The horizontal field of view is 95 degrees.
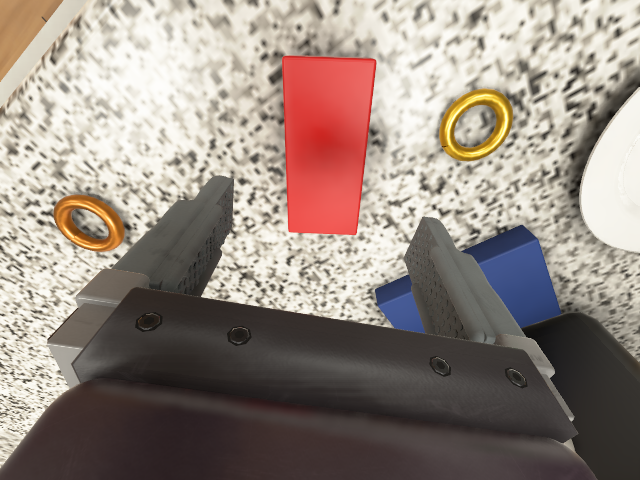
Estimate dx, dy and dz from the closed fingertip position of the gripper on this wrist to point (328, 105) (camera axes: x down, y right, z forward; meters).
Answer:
(-0.073, 0.002, 0.028)

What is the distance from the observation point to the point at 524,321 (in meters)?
0.28

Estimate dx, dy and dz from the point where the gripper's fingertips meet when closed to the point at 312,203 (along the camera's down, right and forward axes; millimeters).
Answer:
(-17, -8, 66)

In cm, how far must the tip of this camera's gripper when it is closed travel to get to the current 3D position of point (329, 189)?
6.5

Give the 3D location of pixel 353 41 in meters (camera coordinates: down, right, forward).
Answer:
(-0.123, 0.021, 0.181)

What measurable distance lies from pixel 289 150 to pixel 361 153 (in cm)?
4.8

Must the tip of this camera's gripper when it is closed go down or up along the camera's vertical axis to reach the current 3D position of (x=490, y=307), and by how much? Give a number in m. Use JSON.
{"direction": "down", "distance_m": 0.033}

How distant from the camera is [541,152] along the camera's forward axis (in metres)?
0.21

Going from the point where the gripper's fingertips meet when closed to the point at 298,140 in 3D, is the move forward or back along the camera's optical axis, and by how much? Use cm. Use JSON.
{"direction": "forward", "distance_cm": 4.1}

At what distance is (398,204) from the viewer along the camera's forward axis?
0.792 feet

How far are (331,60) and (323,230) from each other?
0.11 m

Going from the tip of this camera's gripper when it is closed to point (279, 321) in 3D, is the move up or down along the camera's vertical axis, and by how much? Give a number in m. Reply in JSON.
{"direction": "down", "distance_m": 0.028}

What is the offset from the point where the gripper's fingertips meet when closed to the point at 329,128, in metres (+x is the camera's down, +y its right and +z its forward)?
(-0.062, 0.003, 0.036)

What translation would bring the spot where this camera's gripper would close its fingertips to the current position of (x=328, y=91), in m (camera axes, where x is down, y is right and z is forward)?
(-0.080, 0.002, 0.024)

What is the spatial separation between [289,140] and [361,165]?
51 mm

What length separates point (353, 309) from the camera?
0.31 m

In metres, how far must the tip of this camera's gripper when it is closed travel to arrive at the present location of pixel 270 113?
0.10

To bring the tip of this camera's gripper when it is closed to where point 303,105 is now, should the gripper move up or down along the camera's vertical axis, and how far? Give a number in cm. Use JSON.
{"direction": "up", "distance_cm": 7.3}

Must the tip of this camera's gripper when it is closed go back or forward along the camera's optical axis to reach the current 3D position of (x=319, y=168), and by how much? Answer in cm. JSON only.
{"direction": "forward", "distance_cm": 5.1}

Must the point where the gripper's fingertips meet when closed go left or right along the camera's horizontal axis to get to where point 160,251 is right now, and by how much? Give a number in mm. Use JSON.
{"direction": "left", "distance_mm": 51}
